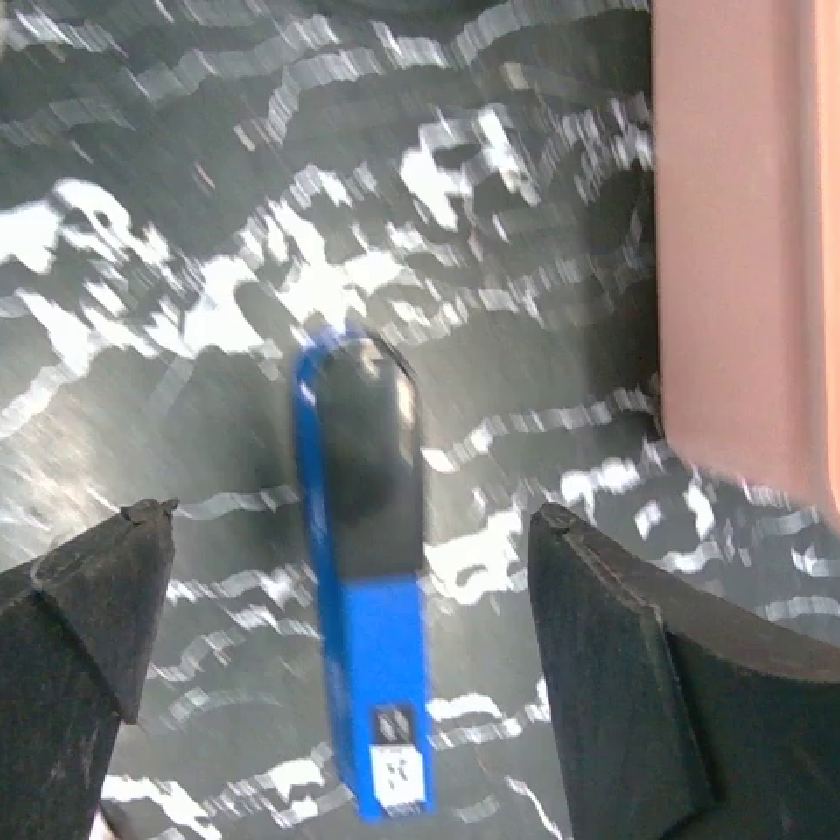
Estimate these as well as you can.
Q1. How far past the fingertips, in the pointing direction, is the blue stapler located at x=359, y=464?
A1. Close to 3.7 centimetres.

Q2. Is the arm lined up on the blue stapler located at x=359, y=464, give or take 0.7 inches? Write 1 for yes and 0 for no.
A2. 0

